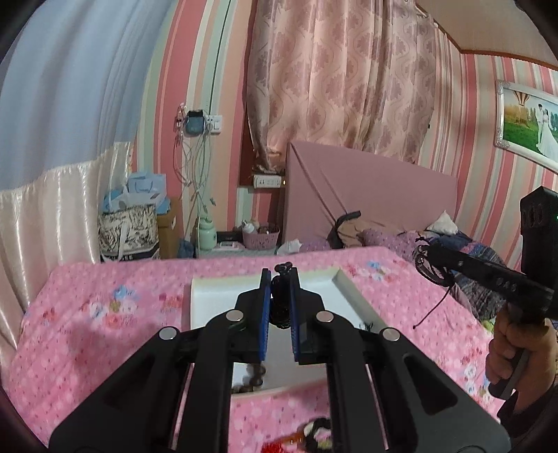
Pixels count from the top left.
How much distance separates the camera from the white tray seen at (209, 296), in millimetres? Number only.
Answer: 388
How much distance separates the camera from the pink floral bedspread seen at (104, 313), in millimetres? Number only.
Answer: 262
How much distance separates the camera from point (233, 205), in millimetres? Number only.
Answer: 1130
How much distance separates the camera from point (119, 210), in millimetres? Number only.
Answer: 585
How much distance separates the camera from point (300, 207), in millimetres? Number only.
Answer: 1104
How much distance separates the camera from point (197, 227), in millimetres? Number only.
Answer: 1066
